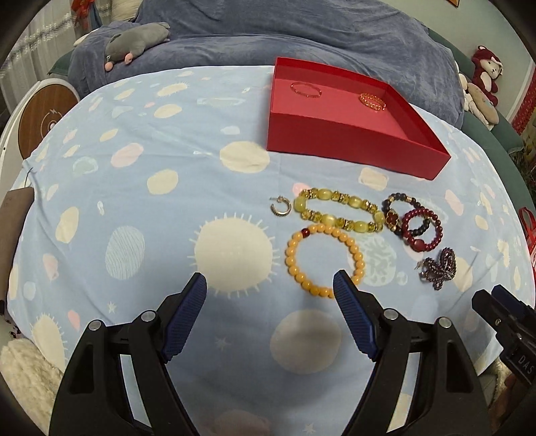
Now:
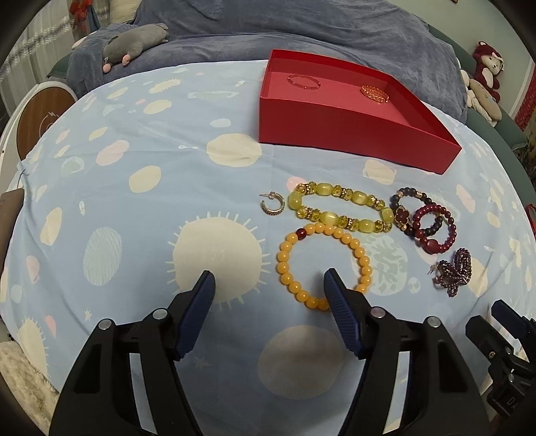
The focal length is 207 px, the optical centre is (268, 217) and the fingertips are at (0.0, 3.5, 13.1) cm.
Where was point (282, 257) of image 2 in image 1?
[290, 252]
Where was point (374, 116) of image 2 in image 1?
[371, 130]
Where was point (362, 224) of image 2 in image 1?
[357, 225]
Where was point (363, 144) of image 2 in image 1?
[360, 153]
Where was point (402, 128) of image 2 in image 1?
[396, 141]
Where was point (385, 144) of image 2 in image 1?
[379, 153]
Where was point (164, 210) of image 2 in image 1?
[184, 211]
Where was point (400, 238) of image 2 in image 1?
[390, 237]
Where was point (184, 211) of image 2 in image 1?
[203, 212]
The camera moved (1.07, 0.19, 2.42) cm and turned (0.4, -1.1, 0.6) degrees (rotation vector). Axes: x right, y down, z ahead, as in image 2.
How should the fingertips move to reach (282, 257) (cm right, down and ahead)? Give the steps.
Same point in image 1: (290, 252)
Lens distortion: small
Corrected for the turn = (290, 252) rotated by (-0.4, 1.1, -0.6) degrees = (294, 253)
Parallax in x = 294 - 282 = 12 px
Pixels from centre = 294 - 268 = 26 px
Depth = (focal length * move right - pixels from centre * move ahead) / parallax = (207 * 1.07 - 26 * 2.42) / 12 = (221.49 - 62.92) / 12 = 158.57 / 12 = 13.2 cm
Right of the camera = (x - centre x) * depth / focal length = (282 - 268) * 13.2 / 207 = 0.9 cm
Down from the camera = (y - centre y) * depth / focal length = (257 - 217) * 13.2 / 207 = 2.6 cm
From the fingertips = (right, down, depth) - fingertips = (0.9, 2.6, 13.2) - (0.0, 3.5, 13.1) = (0.9, -0.9, 0.1) cm
Between the fingers? yes
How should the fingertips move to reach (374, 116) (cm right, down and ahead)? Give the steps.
Same point in image 1: (371, 130)
Lens distortion: too large to triangulate
Depth: about 15.0 cm
Right of the camera: about 9.4 cm
Down from the camera: about -9.0 cm
From the fingertips = (right, down, depth) - fingertips = (9.4, -9.0, 15.0) - (0.0, 3.5, 13.1) = (9.4, -12.5, 1.9) cm
Between the fingers? no
